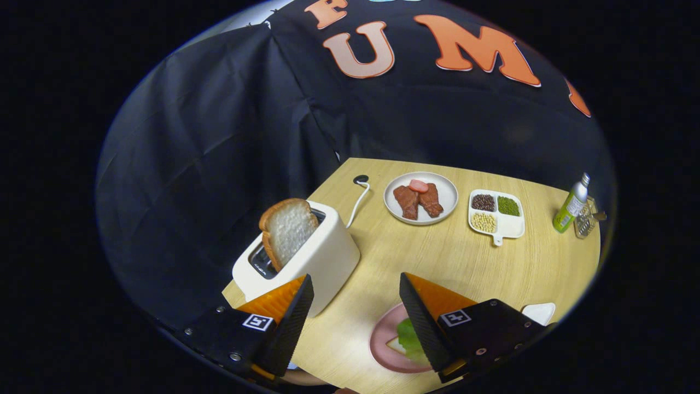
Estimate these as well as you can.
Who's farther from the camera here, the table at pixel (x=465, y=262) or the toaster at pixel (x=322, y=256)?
the table
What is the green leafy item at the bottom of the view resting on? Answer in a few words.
On a pink plate
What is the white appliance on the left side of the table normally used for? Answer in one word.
Toasting
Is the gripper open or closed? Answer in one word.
Open
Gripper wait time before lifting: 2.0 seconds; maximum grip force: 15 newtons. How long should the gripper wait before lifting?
The gripper should wait 2.0 seconds before lifting.
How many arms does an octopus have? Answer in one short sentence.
An octopus has eight arms.
